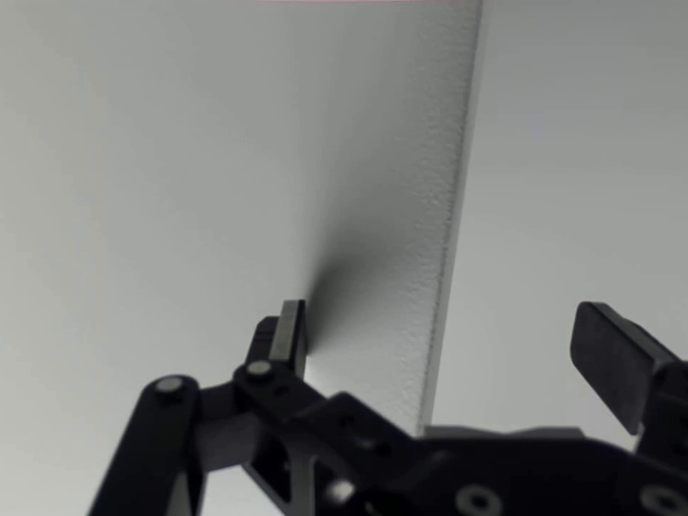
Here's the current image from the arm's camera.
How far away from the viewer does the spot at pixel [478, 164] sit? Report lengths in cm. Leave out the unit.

68.9

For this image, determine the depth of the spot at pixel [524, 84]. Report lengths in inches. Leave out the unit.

26.4

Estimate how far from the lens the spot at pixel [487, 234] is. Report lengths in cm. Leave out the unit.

68.5

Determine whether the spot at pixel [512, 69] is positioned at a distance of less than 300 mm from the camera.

no

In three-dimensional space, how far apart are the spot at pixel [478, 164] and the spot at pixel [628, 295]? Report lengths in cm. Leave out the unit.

29.7

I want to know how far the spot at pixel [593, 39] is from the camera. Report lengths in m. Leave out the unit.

0.669

